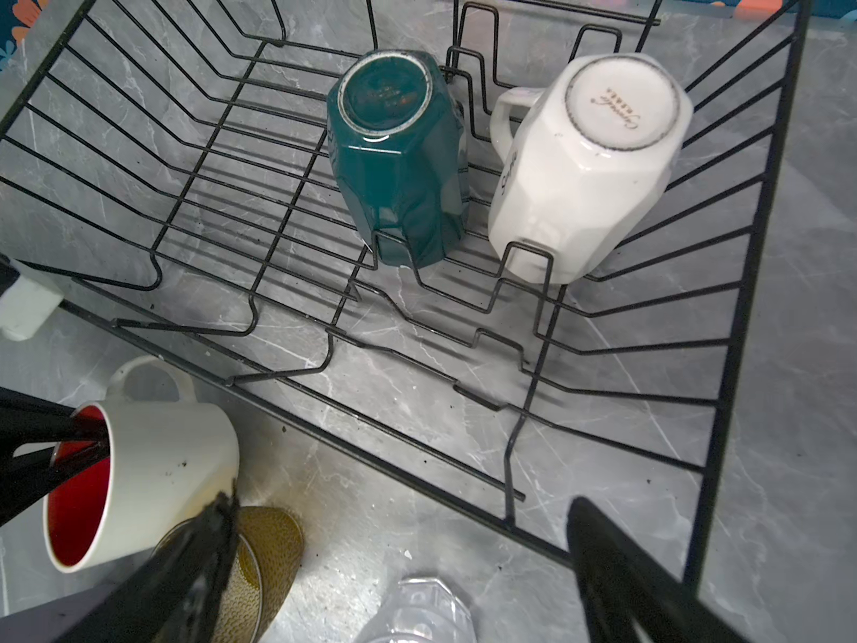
Input: Reading the photo row by row from the top, which of the white ceramic mug at (x=114, y=510) or the dark-green glazed mug at (x=396, y=132) would you reach first?
Output: The dark-green glazed mug.
Input: A person stands across from the camera looking straight at it. To that person, is the dark-green glazed mug at (x=396, y=132) on the left or right side of the white ceramic mug at (x=114, y=510)?
Output: Left.
Input: Would the dark-green glazed mug at (x=396, y=132) have to shift right in the image to move horizontally toward the white ceramic mug at (x=114, y=510)?
Output: No.
Input: Suppose the image is a map with north at the top. Is the dark-green glazed mug at (x=396, y=132) north of the white ceramic mug at (x=114, y=510)?
Output: Yes.
Input: If the dish rack at (x=261, y=226) were knocked straight sideways toward the farther of the photo's left and right edges, which edge would it head for, right or left?
Output: Right.
